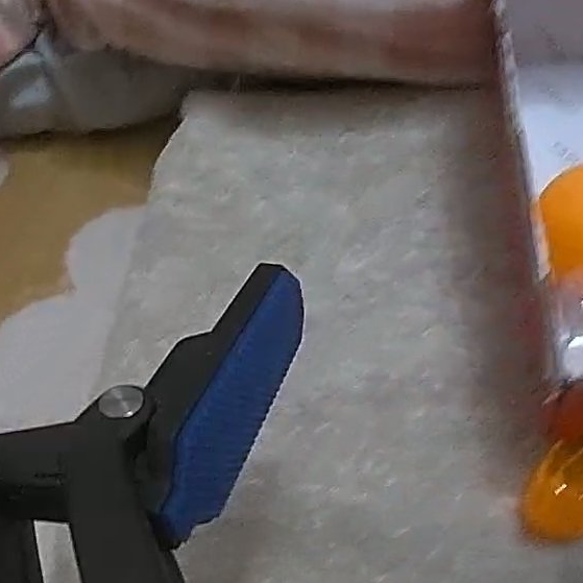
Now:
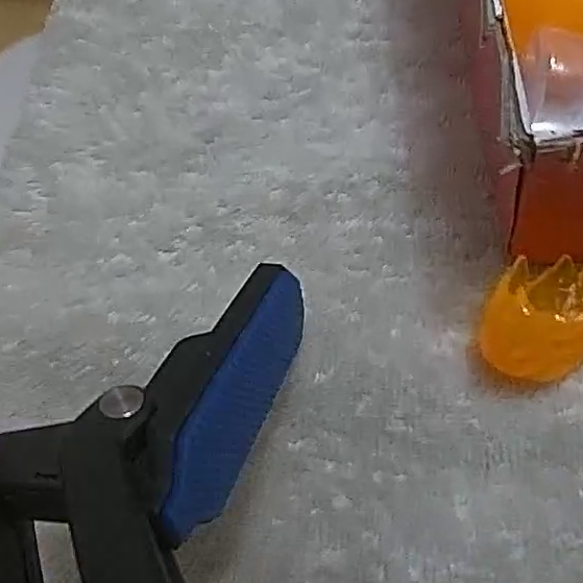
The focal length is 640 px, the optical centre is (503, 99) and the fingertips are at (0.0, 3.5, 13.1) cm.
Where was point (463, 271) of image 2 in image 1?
[513, 451]
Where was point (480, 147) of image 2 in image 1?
[527, 352]
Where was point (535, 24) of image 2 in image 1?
[573, 265]
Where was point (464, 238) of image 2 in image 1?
[514, 423]
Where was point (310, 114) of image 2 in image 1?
[384, 316]
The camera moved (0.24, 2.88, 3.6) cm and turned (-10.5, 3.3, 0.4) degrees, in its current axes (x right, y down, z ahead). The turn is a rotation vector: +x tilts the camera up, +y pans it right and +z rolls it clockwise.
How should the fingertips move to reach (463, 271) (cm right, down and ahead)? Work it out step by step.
Same point in image 1: (513, 451)
Lens distortion: too large to triangulate
Depth ~ 13.4 cm
Right of the camera = (x - centre x) * depth / focal length = (463 - 503) * 13.4 / 640 = -0.8 cm
Down from the camera = (y - centre y) * depth / focal length = (271 - 99) * 13.4 / 640 = 3.6 cm
From the fingertips = (right, down, depth) - fingertips = (-0.8, 3.6, 13.4) - (0.0, 3.5, 13.1) = (-0.8, 0.1, 0.3) cm
Is that point where the fingertips would close? yes
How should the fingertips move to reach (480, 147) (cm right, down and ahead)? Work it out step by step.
Same point in image 1: (527, 352)
Lens distortion: too large to triangulate
Depth ~ 15.6 cm
Right of the camera = (x - centre x) * depth / focal length = (480 - 503) * 15.6 / 640 = -0.6 cm
Down from the camera = (y - centre y) * depth / focal length = (147 - 99) * 15.6 / 640 = 1.2 cm
From the fingertips = (right, down, depth) - fingertips = (-0.6, 1.2, 15.6) - (0.0, 3.5, 13.1) = (-0.6, -2.3, 2.5) cm
Is that point where the fingertips would close? no
